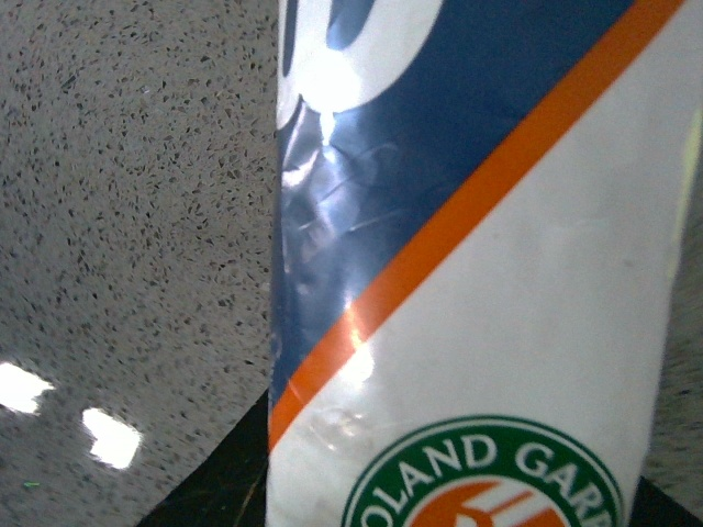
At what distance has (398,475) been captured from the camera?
63mm

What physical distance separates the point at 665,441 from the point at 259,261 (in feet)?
0.463

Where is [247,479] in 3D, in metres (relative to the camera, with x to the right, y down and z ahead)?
(-0.015, 0.031, 0.063)

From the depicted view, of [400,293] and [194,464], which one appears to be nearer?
[400,293]

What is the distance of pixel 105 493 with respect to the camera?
150 mm

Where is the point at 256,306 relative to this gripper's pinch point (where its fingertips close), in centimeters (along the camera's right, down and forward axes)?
(-4.1, -0.9, 5.0)

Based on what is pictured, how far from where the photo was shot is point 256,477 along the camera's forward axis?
0.064 m

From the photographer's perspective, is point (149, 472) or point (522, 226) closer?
point (522, 226)

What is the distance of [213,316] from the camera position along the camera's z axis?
0.151 m

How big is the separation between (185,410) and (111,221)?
0.240 ft

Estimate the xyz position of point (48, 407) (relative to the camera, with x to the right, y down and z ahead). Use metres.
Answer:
(-0.108, 0.050, 0.154)

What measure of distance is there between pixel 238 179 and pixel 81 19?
0.301ft

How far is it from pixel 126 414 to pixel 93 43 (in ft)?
0.456

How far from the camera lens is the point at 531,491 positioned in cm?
6.2

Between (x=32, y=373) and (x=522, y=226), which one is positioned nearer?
(x=522, y=226)

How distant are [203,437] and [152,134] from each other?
11.0cm

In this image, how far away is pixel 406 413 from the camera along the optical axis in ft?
0.204

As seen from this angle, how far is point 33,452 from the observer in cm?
15.4

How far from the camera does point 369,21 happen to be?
63mm

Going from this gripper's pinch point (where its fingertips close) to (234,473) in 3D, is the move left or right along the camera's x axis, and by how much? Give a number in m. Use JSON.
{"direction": "left", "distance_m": 0.025}

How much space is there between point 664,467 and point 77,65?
0.246 metres

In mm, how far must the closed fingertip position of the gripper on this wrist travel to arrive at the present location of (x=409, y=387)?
38

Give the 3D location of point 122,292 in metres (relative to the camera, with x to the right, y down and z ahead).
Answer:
(-0.082, 0.008, 0.155)

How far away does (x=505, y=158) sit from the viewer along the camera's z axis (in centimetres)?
6.2

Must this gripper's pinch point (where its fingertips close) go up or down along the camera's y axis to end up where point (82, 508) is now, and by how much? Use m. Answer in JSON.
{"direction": "down", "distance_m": 0.061}
